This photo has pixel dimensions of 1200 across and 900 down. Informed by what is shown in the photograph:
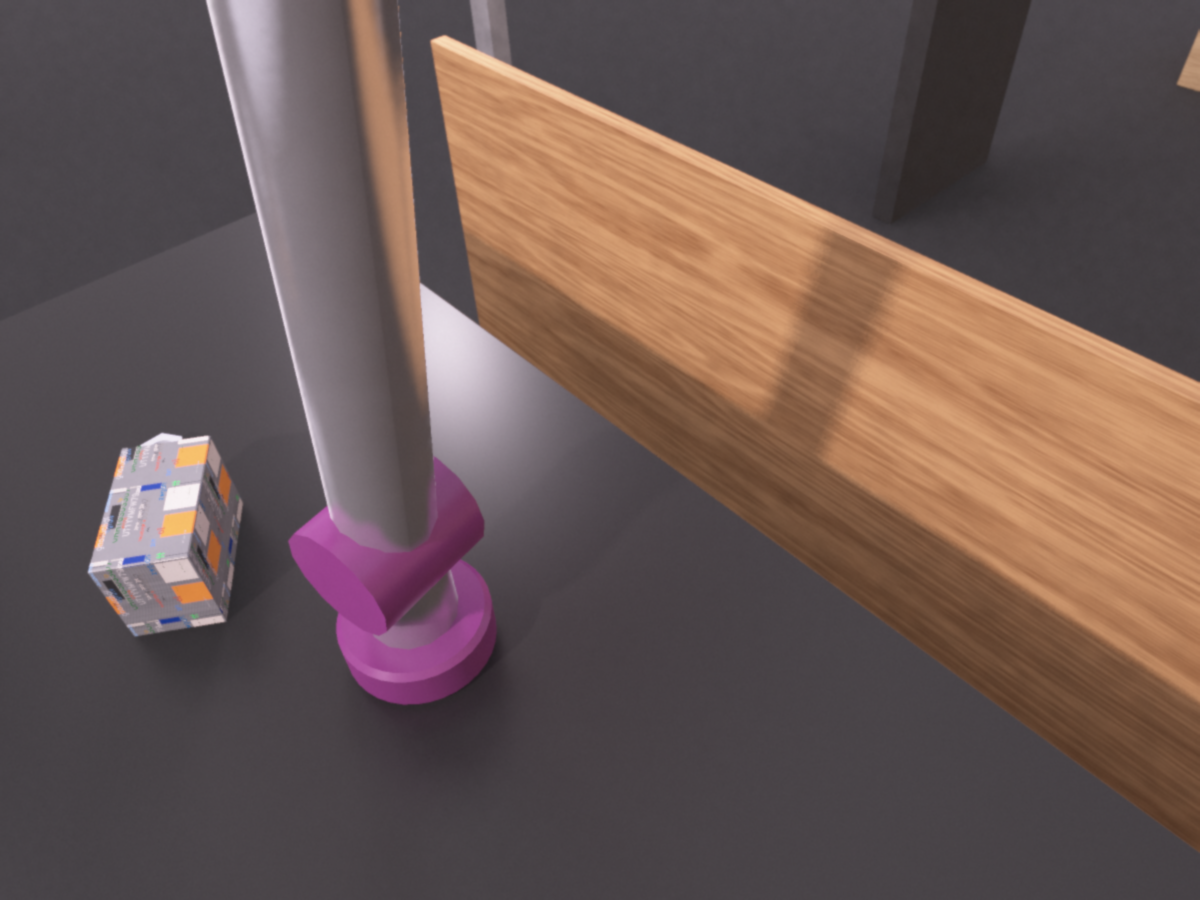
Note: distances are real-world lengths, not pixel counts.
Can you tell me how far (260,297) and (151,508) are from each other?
351mm

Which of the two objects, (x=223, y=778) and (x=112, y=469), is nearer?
(x=223, y=778)

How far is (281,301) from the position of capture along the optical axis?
37.6 centimetres

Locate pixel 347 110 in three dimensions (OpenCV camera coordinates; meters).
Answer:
(-0.082, -0.110, 0.297)

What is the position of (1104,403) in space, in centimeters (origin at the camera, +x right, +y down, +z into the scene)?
(35.7, -3.3, 64.7)

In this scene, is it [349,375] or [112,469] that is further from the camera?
[112,469]

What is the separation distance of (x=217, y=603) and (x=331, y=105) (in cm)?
43.1

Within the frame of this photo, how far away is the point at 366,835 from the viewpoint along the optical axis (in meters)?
0.528

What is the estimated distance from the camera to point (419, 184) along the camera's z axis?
252.1 centimetres

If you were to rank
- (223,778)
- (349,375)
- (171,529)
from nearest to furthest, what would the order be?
(349,375) → (223,778) → (171,529)

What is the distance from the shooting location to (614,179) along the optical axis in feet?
3.087

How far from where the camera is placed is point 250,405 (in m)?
0.794

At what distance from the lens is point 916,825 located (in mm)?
518

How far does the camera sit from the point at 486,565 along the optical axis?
66.1cm

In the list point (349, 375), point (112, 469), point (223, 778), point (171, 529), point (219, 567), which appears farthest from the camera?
point (112, 469)

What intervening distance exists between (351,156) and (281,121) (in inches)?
0.96

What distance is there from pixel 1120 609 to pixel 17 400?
0.953 m

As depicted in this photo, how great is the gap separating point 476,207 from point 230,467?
0.575 metres

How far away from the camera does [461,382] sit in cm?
80.3

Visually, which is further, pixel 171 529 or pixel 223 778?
pixel 171 529

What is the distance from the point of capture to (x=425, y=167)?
2.586 m

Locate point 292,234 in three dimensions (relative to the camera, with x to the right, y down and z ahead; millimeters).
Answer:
(-112, -79, 333)

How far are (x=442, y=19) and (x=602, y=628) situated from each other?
3274mm
